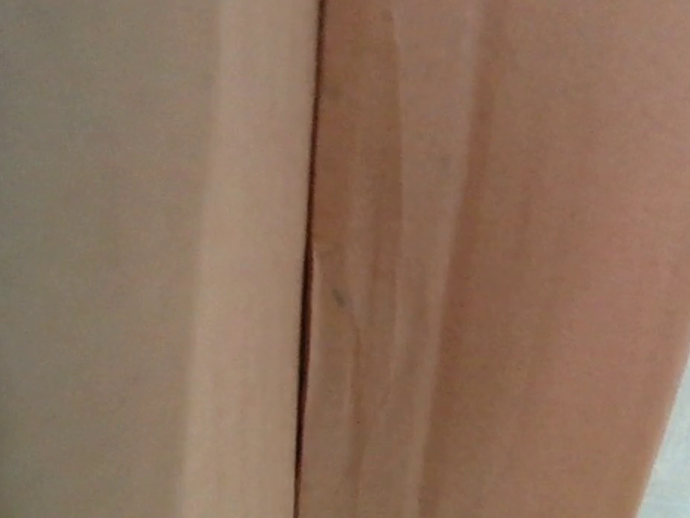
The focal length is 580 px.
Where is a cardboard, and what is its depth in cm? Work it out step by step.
Position in the image: (530, 154)
Edges: (311, 333), (686, 351)
Span in the image = sqrt((686 - 311)^2 + (351 - 333)^2) = 375 px
True span: about 3.8 cm
Depth = focal length * true span / span in the image = 580 * 3.8 / 375 = 5.9 cm
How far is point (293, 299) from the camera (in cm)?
5.7
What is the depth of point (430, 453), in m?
0.062
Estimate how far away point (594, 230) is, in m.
0.056
